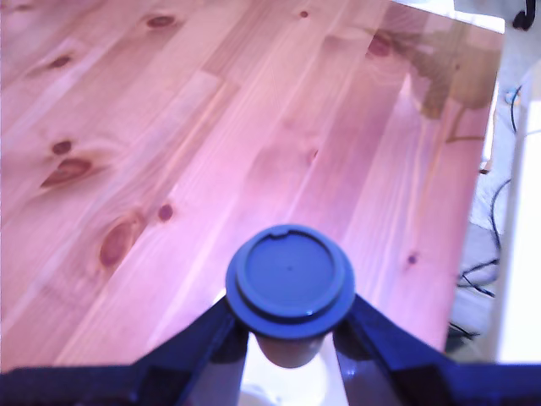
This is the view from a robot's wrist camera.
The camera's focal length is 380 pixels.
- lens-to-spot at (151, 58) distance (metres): 0.378
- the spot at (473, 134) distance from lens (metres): 0.351
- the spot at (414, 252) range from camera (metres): 0.289
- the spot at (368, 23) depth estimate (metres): 0.422
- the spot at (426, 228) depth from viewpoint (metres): 0.300
